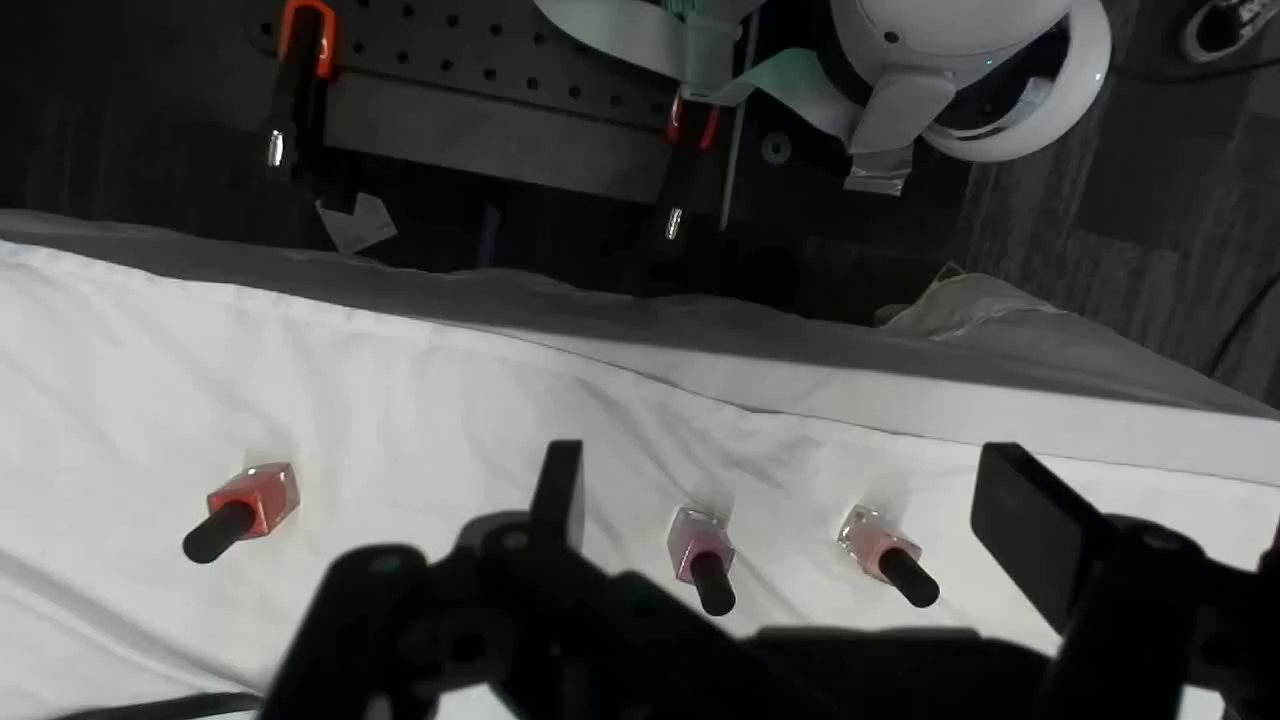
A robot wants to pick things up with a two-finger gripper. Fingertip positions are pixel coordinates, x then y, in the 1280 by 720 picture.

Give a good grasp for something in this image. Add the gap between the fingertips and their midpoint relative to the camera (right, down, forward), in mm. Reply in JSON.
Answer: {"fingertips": [[660, 540], [757, 584]], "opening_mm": 61, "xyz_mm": [36, 108, 399]}

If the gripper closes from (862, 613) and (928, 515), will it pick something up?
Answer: Yes

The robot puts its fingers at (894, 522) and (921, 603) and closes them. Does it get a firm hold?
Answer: Yes

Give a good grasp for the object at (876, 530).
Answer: [[862, 613], [936, 520]]

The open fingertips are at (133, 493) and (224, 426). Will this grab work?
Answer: No

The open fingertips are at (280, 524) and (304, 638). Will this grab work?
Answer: No

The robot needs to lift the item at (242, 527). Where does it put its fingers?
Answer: [[201, 487], [268, 549]]

